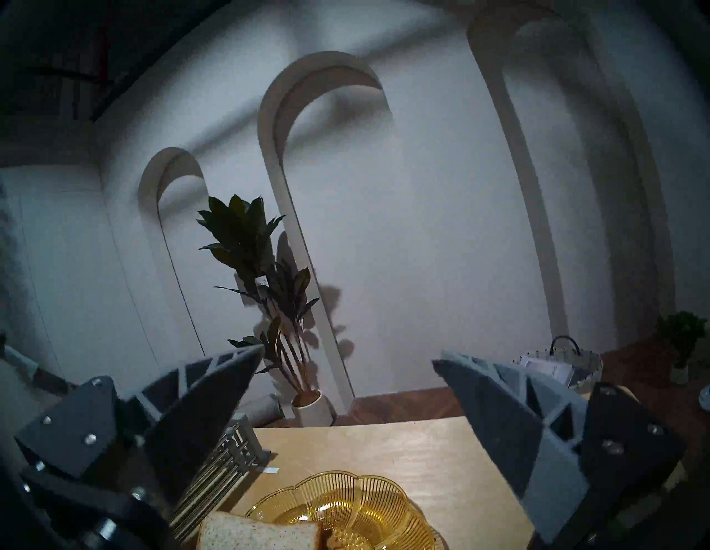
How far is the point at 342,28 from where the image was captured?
4.313 ft

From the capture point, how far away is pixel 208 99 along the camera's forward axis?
1638mm

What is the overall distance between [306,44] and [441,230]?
1.325 meters

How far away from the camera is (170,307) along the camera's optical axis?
2.095 metres

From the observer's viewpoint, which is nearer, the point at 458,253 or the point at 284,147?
the point at 458,253

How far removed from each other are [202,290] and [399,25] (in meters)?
2.283

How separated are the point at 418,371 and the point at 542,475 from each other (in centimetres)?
183.1

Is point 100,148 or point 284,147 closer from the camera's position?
point 284,147

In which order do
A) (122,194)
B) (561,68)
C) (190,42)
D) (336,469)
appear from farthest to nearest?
(122,194)
(190,42)
(561,68)
(336,469)

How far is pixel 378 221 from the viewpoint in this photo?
165.0cm

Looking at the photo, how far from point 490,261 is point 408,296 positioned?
0.530 metres

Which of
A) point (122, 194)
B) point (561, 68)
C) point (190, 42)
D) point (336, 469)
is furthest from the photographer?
point (122, 194)

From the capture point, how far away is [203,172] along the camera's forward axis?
1.737 metres

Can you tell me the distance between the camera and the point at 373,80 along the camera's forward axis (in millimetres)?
1499

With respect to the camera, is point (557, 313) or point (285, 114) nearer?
point (557, 313)

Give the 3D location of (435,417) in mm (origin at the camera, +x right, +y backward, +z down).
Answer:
(477, -1463, 809)

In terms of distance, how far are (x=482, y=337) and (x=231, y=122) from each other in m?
1.997

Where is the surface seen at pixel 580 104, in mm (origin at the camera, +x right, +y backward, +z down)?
(1264, -1190, -946)

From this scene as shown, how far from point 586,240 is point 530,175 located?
481 millimetres

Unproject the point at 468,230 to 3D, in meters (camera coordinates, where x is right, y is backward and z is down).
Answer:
(0.595, -1.343, -0.227)

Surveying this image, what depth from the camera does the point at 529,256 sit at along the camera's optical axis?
1276mm

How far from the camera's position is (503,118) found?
4.409 ft

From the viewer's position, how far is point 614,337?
1.336 metres
